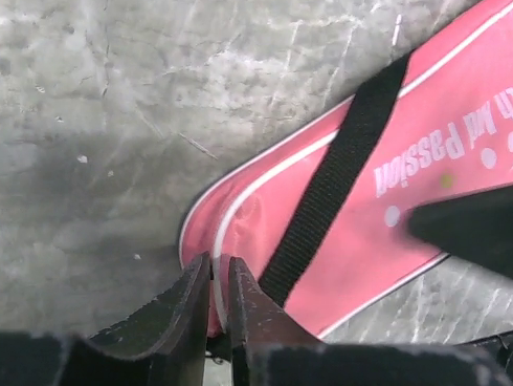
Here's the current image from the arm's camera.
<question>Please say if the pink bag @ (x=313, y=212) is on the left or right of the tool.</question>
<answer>Right</answer>
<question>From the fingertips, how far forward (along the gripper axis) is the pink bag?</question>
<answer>2.5 cm</answer>
